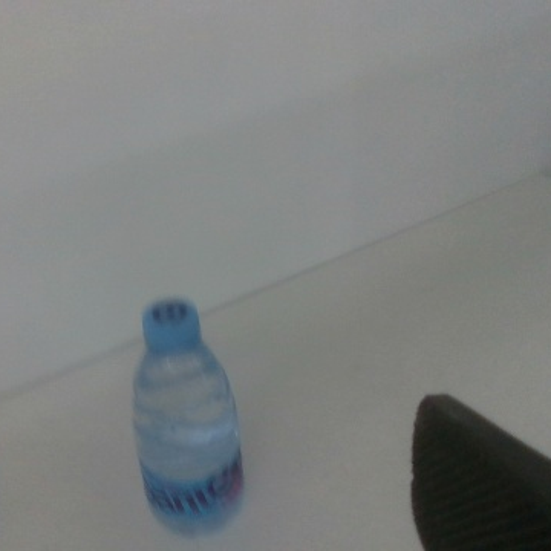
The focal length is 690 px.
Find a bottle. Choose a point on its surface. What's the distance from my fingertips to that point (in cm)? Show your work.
Where the fingertips would meet: at (208, 445), depth ≈ 11.9 cm
Bottle: at (185, 421), depth ≈ 38.1 cm
Forward = object depth - fingertip depth = 38.1 - 11.9 = 26.2 cm
Right of the fingertips ≈ -0.4 cm
Down from the fingertips ≈ 5.0 cm
Distance = √(forward² + right² + down²) = √(26.2² + (-0.4)² + 5.0²) = 26.7 cm
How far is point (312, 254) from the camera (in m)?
0.673
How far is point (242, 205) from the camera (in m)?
0.600
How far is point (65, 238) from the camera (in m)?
0.533
